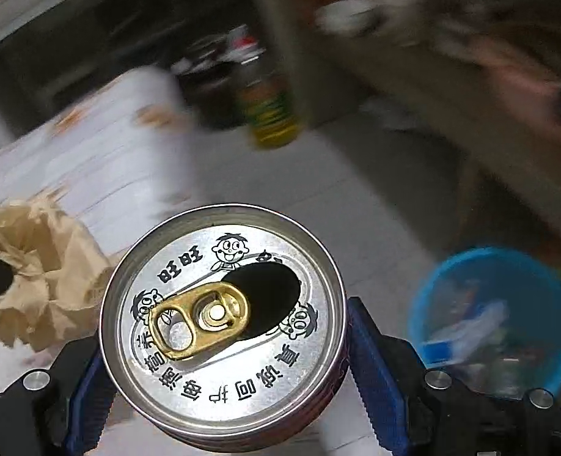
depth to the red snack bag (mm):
not visible
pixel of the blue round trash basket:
(497, 318)
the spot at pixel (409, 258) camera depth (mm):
777
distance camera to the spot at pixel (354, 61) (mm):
728
